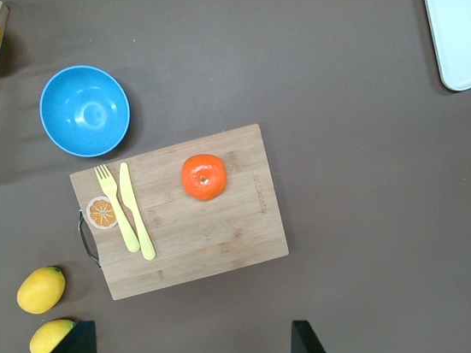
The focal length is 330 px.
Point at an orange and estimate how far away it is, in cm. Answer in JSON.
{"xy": [204, 171], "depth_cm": 50.4}
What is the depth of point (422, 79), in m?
0.557
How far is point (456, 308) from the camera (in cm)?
63.4
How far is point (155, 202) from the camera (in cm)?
56.3
